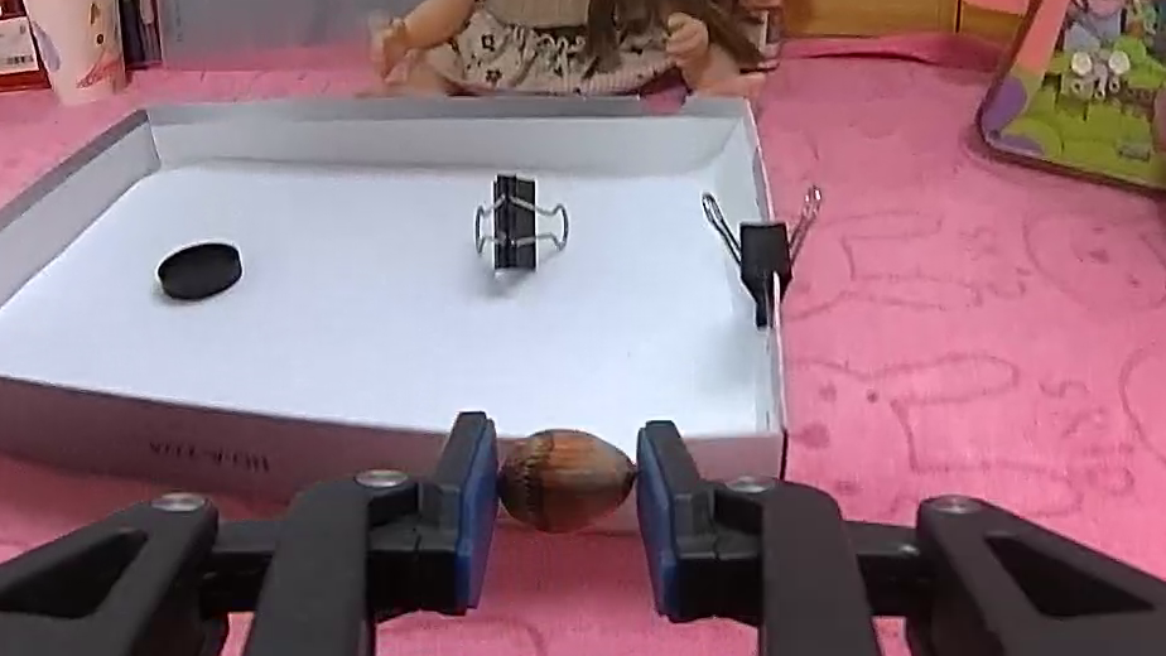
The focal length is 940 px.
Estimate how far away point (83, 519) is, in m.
0.23
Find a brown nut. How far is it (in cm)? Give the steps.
Position in the image: (568, 480)
Edge pixels: (567, 429), (567, 533)
Size in pixels = 533 - 429 = 104 px
Real size ≈ 1.6 cm
Distance from the camera = focal length · real size / size in pixels = 940 · 1.6 / 104 = 14.5 cm
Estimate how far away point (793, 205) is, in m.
0.40
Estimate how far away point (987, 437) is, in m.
0.25
